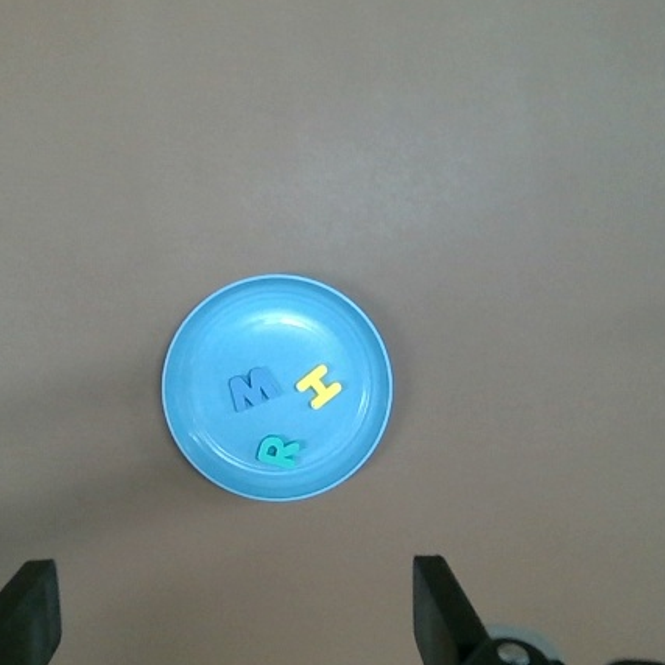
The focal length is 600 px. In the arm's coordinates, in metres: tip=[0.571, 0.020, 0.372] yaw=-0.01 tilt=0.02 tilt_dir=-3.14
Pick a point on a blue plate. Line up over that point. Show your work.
Blue plate: pixel (226, 335)
Going straight down, the gripper lands at: (270, 365)
Gap right in the picture ≈ -0.038 m
Gap up in the picture ≈ 0.027 m
Picture right, in the arm's axes = (cos(yaw), sin(yaw)) = (cos(-0.01), sin(-0.01)) = (1.000, -0.010)
Picture up, in the arm's axes = (-sin(yaw), cos(yaw)) = (0.010, 1.000)
Move = gap right × picture right + gap up × picture up = -0.038 × (1.000, -0.010) + 0.027 × (0.010, 1.000) = (-0.038, 0.027) m
New position = tip + move = (0.571, 0.020) + (-0.038, 0.027) = (0.533, 0.047) m
Length of the move = √((-0.038)² + 0.027²) = 0.047 m
Already lined up (within 0.02 m)? 0.047 ≥ 0.02, so no
